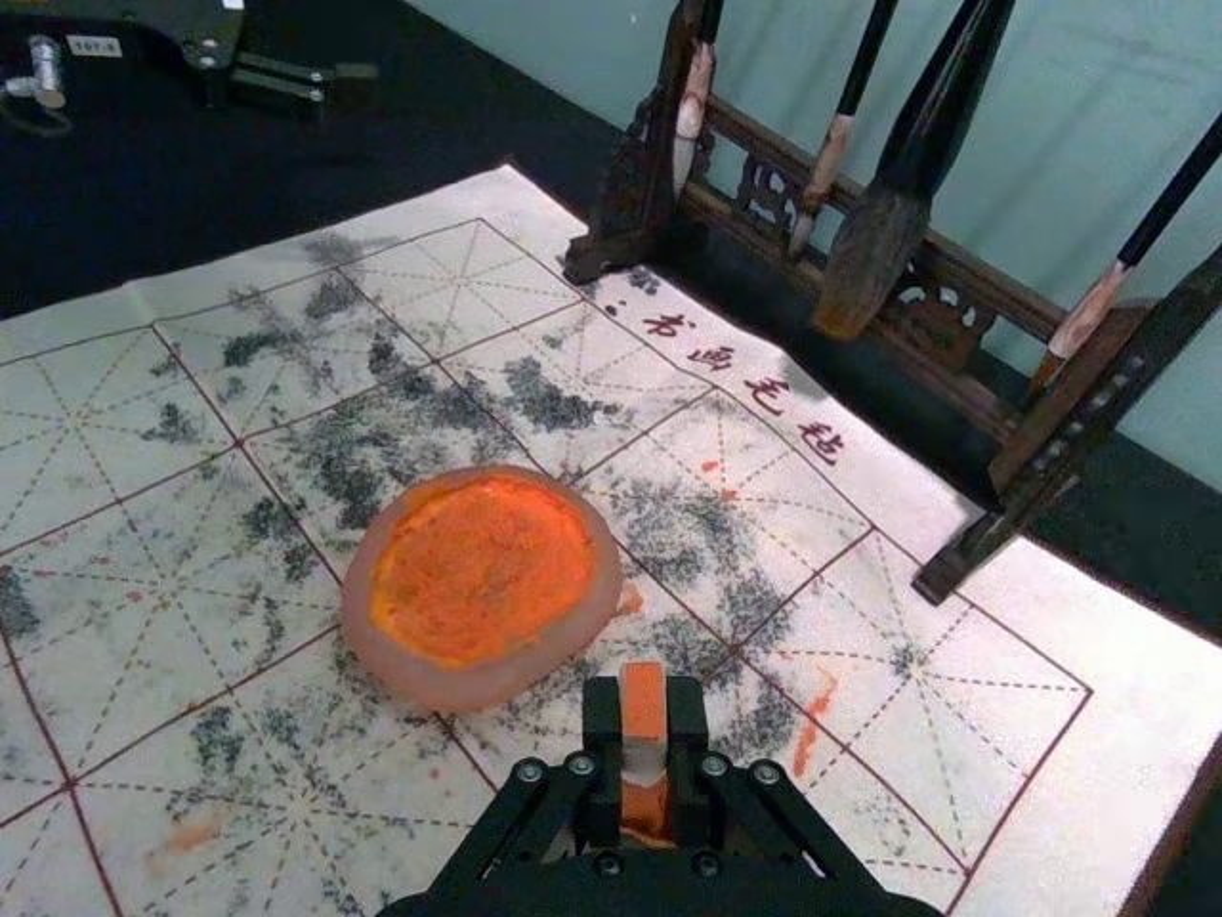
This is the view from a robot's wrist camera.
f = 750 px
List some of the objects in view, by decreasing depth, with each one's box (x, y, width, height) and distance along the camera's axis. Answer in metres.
- calligraphy brush: [672, 0, 52, 201], 0.364 m
- calligraphy brush: [789, 0, 108, 258], 0.316 m
- wooden brush rack: [565, 0, 657, 604], 0.315 m
- calligraphy brush: [813, 0, 201, 338], 0.290 m
- round orange ink dish: [342, 466, 280, 247], 0.276 m
- calligraphy brush: [1027, 113, 195, 284], 0.253 m

